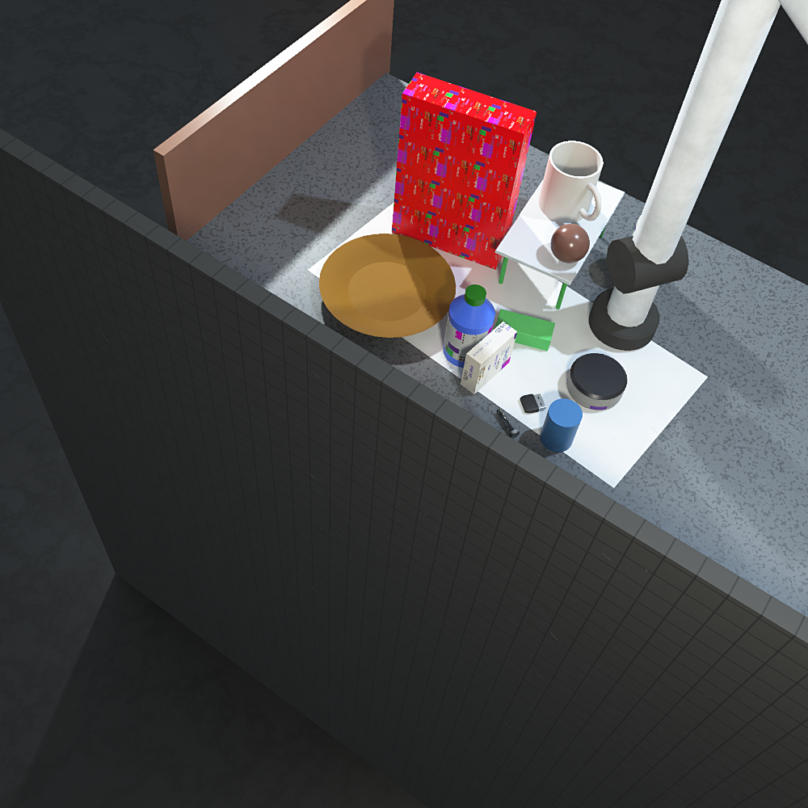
<question>Does the cylinder at pixel column 561, row 425 sit beyond the 0.8 m mark from the camera? Yes or no?</question>
<answer>yes</answer>
<question>Less than 0.8 m between the lens and the box at pixel column 459, row 168? Yes or no?</question>
<answer>no</answer>
<question>So how far is the cylinder at pixel column 561, row 425 from the bottle at pixel column 467, row 323, in meters? Number only.</question>
<answer>0.20</answer>
<question>The bottle at pixel column 467, row 323 is how far from the camera, in meters? Number only.</question>
<answer>1.40</answer>
<question>Tell me the distance from the viewpoint to the bolt at pixel column 508, row 425. Answer in meters. Number only.</question>
<answer>1.41</answer>
<question>how far between the bolt at pixel column 508, row 425 and the point at column 94, row 748
Answer in meters. Number only.</question>
<answer>1.05</answer>
